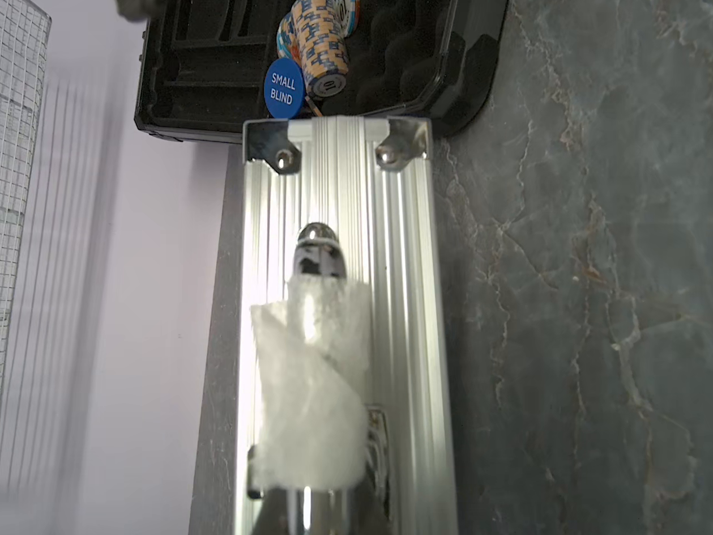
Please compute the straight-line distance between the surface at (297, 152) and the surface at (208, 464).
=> About 55.8 cm.
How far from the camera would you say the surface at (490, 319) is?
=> Roughly 23.8 cm.
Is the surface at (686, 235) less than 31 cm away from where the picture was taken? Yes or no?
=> yes
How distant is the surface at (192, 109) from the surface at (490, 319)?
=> 42.8 cm or so.
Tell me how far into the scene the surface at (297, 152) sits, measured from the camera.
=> 14.0 cm from the camera.
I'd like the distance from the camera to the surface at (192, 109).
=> Somewhere near 46.8 cm.
